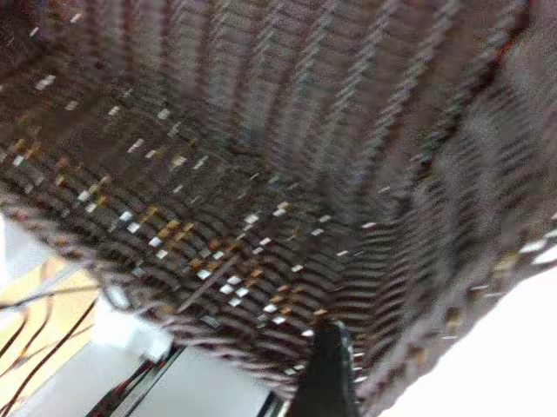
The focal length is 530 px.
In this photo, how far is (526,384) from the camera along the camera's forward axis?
33.9 cm

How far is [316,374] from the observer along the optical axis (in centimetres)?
9.9

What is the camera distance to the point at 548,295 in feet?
1.006

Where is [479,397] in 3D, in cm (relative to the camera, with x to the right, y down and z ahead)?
(13.8, 12.4, 35.7)

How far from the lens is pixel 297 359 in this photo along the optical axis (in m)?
0.244

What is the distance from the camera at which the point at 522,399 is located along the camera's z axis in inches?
13.57

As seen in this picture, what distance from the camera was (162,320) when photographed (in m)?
0.246

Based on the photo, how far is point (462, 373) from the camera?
0.355 m

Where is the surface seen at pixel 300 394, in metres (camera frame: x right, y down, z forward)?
(0.005, 0.032, 0.093)

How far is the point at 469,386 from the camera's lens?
35.7cm

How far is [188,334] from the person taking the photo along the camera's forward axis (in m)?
0.245
